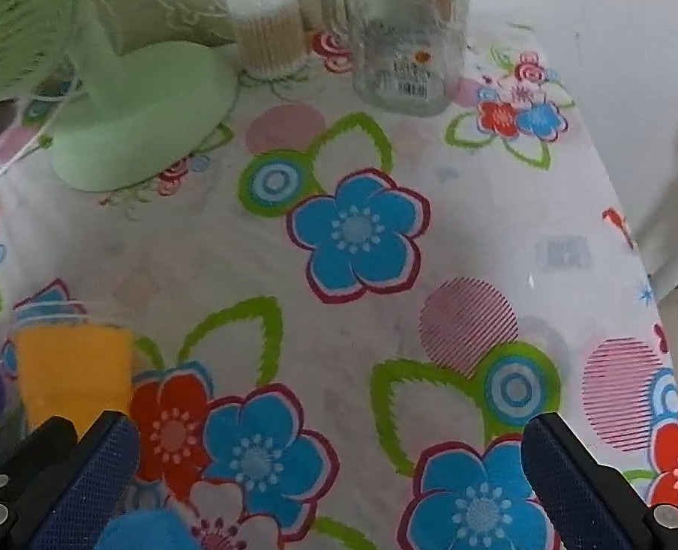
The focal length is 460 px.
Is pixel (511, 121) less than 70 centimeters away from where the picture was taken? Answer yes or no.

yes

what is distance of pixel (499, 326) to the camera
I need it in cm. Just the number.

23.8

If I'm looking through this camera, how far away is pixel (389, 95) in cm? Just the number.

30.5

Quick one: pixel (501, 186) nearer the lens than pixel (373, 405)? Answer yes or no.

no

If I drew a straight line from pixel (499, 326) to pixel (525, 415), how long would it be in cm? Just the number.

5.1

